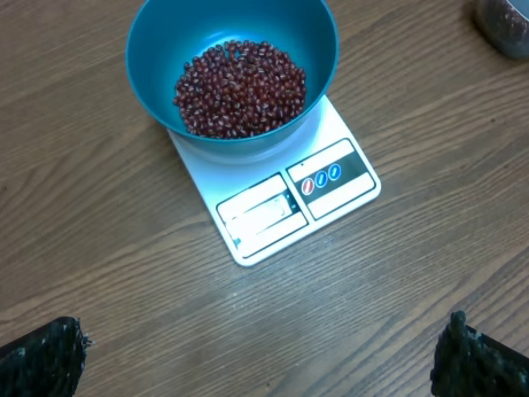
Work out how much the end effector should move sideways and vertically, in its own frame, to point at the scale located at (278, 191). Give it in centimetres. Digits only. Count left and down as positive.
[-1.2, 6.6]
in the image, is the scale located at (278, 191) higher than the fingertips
yes
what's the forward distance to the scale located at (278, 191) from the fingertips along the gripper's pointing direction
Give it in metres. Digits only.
0.245
